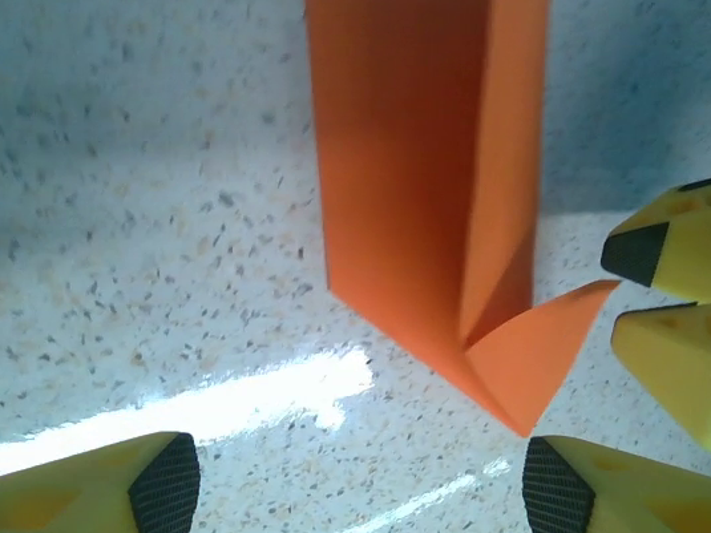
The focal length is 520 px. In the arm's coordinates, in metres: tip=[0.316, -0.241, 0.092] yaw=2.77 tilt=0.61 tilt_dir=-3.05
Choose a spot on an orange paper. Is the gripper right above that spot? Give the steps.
Orange paper: pixel (428, 65)
Going straight down, the gripper lands at: (228, 333)
Offset right in the image ~ 0.070 m
Offset up in the image ~ 0.082 m
Image right, in the arm's axes = (cos(yaw), sin(yaw)) = (cos(2.77), sin(2.77)) = (-0.932, 0.363)
Image up, in the arm's axes = (-sin(yaw), cos(yaw)) = (-0.363, -0.932)
Move = offset right * image right + offset up * image up = 0.070 * (-0.932, 0.363) + 0.082 * (-0.363, -0.932) = (-0.095, -0.051) m
Goal = tip + move = (0.316, -0.241) + (-0.095, -0.051) = (0.221, -0.292) m
Distance to move = sqrt((-0.095)**2 + (-0.051)**2) = 0.108 m
Lined up (within 0.02 m)? 0.108 >= 0.02, so no
